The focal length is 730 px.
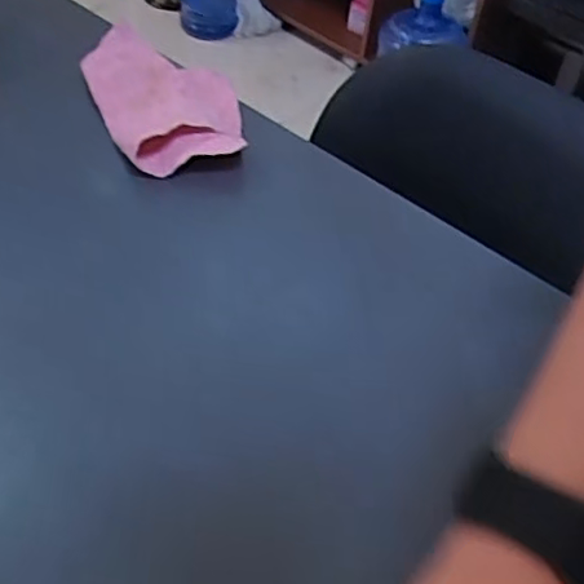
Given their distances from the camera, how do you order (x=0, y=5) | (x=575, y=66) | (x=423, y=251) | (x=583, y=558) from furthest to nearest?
(x=575, y=66), (x=0, y=5), (x=423, y=251), (x=583, y=558)

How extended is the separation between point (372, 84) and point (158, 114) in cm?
28.8

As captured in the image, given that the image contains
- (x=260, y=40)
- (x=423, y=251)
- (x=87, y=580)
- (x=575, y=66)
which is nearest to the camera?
(x=87, y=580)

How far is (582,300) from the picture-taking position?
0.257m

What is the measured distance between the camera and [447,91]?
2.550ft

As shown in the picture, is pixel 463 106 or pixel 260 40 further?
pixel 260 40

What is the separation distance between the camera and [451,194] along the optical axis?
809 mm

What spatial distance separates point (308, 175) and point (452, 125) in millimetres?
267

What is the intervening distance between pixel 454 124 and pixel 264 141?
270mm

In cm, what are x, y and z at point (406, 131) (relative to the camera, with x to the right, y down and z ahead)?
(12.4, -17.4, 79.7)

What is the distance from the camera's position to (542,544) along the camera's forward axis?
0.691ft

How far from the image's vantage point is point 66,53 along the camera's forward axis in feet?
2.169

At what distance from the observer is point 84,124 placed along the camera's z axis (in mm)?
611

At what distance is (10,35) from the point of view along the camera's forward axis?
701mm

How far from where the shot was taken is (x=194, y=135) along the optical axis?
0.583 meters

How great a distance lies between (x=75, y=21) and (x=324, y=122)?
0.902 ft

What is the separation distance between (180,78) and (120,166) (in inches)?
4.51

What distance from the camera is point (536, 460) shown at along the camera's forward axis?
233 millimetres

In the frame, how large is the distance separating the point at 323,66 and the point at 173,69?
6.566 ft

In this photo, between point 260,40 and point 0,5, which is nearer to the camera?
point 0,5

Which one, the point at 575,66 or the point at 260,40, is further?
the point at 260,40

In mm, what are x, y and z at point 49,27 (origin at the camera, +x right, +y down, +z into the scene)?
(-232, -253, 712)

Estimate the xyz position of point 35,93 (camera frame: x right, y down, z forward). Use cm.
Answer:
(-22.0, -17.0, 63.6)
